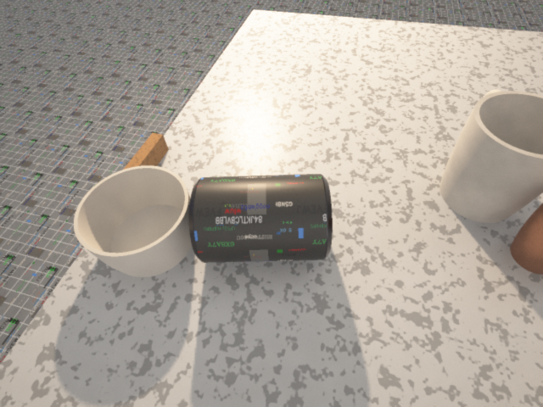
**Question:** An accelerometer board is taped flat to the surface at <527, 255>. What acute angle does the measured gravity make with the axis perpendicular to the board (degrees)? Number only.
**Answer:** 81

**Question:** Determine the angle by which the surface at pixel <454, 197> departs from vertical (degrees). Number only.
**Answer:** 8

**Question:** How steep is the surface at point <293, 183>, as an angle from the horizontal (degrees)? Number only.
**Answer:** 13

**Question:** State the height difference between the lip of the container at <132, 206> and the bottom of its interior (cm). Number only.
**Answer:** 5

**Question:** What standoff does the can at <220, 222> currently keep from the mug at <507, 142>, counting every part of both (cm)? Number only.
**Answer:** 12

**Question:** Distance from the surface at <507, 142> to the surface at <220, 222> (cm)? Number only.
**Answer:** 29

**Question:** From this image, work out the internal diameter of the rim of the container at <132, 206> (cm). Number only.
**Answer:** 9

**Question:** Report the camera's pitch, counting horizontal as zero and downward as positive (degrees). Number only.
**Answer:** 53

